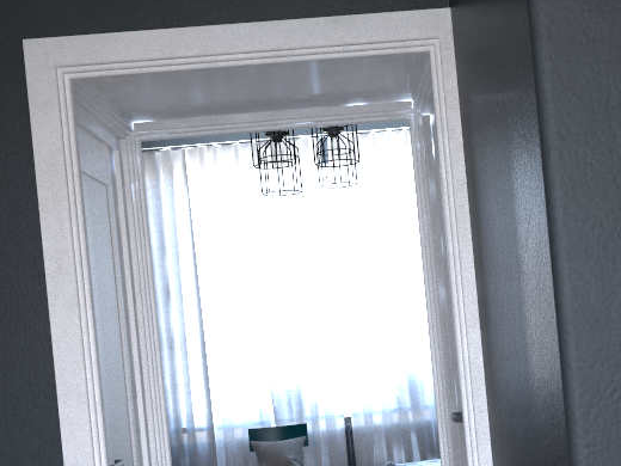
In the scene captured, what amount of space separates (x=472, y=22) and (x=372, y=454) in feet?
17.1

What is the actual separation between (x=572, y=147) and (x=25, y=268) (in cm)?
169

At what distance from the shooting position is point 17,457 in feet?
9.47

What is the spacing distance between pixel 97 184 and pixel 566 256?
6.95ft

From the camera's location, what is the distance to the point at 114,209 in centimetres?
370

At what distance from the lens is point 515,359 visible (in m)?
2.25

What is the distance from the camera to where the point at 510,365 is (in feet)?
7.62

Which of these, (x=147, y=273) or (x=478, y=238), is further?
(x=147, y=273)

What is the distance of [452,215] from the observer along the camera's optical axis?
2.87m

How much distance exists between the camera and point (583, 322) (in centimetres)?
173

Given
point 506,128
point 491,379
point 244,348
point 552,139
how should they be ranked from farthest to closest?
point 244,348 > point 491,379 > point 506,128 > point 552,139

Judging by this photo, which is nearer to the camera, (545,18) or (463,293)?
(545,18)

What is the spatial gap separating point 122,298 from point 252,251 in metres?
3.78

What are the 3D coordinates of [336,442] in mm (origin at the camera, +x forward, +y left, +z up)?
(7315, -175, -1459)

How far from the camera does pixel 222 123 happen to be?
12.7ft

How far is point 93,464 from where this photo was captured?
2841 millimetres

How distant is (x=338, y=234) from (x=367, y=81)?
400 centimetres

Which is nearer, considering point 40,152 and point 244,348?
point 40,152

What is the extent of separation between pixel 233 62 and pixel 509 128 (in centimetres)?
107

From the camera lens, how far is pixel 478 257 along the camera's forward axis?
2742mm

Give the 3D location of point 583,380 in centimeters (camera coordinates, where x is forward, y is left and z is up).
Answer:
(173, -46, -25)

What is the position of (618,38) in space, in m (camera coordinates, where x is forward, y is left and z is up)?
(1.77, -0.52, 0.33)

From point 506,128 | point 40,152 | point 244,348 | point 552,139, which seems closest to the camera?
point 552,139
